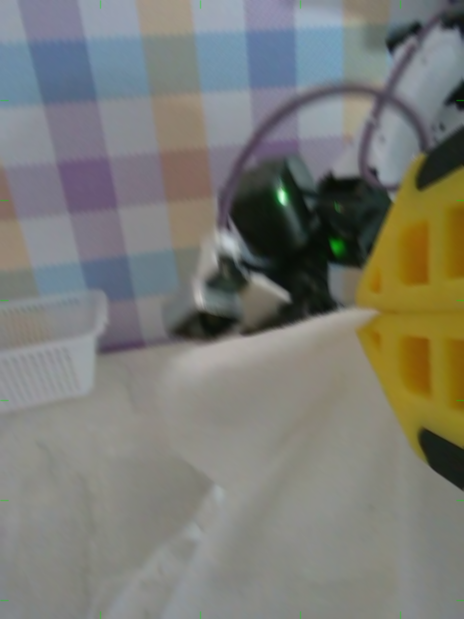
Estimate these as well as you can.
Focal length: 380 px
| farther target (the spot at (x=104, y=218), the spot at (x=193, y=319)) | The spot at (x=104, y=218) |
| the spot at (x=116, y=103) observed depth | 63.3 cm |
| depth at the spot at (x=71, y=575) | 30.0 cm |
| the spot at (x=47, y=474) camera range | 41.1 cm |
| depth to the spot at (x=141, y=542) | 32.3 cm |
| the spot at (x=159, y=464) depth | 40.9 cm |
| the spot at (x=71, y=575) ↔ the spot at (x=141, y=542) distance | 5.7 cm |
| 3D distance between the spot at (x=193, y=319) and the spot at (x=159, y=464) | 23.3 cm |
